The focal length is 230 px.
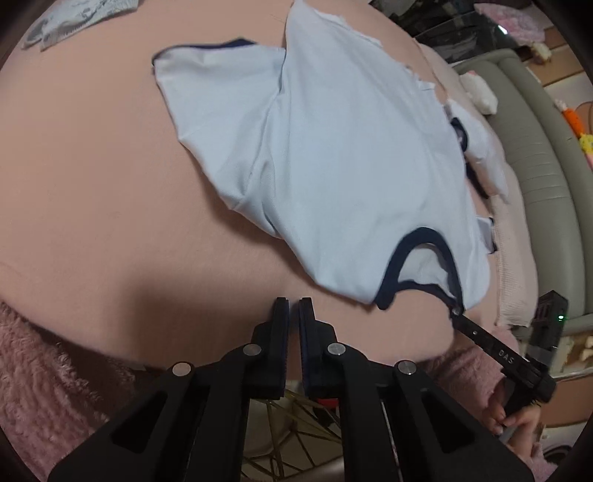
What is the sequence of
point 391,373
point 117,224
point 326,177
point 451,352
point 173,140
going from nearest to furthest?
point 391,373, point 117,224, point 173,140, point 326,177, point 451,352

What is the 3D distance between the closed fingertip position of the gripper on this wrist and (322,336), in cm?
4.4

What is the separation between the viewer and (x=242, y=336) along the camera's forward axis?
114mm

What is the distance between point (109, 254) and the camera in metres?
0.086

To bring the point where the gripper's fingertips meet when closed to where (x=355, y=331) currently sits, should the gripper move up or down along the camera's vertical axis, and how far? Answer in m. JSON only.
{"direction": "down", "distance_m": 0.026}

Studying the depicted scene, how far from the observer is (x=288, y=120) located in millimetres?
141

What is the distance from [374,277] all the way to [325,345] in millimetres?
84

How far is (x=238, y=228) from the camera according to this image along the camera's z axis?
0.402 feet

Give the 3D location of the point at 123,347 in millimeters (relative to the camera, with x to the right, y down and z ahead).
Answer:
(-84, 51, 82)

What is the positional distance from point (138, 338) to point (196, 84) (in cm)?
15.9

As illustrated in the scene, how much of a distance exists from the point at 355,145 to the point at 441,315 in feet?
0.669

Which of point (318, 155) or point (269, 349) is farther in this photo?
point (318, 155)

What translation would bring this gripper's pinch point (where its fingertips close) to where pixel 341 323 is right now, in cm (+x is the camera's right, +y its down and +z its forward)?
(3.2, 1.8, 1.6)

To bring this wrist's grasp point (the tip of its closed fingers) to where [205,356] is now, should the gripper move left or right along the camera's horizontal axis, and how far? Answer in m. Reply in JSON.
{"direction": "left", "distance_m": 0.045}

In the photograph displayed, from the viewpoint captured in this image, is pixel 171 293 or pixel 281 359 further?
pixel 171 293

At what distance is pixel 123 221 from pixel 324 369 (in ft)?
0.373

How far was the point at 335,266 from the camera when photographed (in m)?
0.141

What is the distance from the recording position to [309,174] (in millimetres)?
141

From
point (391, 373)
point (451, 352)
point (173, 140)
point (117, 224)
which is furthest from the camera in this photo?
point (451, 352)

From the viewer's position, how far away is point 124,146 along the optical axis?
9.5cm

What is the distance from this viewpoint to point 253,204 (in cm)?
11.5

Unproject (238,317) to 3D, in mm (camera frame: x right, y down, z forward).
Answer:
(-30, 38, 114)

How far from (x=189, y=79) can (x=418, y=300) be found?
0.871ft

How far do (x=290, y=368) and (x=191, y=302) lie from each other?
0.231 ft

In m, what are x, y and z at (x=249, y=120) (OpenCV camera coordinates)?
(-0.028, -0.079, 0.128)

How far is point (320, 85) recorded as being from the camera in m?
0.166

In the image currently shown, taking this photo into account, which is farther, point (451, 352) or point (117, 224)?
point (451, 352)
